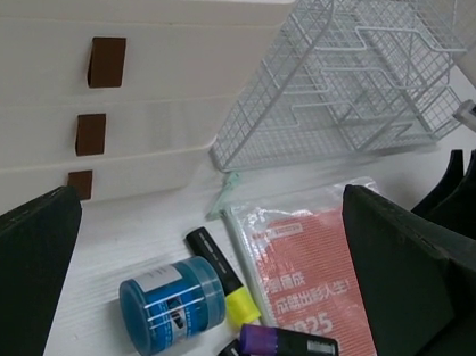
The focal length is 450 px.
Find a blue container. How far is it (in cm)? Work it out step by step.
Location: (172, 304)
Edges: (125, 323), (220, 283)
Size in pixels = √((220 - 125)² + (323 - 283)²) = 103 px
Physical size ≈ 8.5 cm
Depth = focal length · physical size / size in pixels = 450 · 8.5 / 103 = 37.1 cm
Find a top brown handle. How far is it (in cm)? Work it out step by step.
Location: (109, 49)
Edges: (90, 61), (123, 64)
Size in pixels = √((123 - 90)² + (64 - 61)²) = 33 px
Physical size ≈ 2.0 cm
Depth = focal length · physical size / size in pixels = 450 · 2.0 / 33 = 27.3 cm
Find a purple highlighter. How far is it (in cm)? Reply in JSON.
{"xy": [279, 344], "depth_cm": 40.8}
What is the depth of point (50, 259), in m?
0.126
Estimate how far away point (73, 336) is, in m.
0.369
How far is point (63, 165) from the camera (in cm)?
36.1
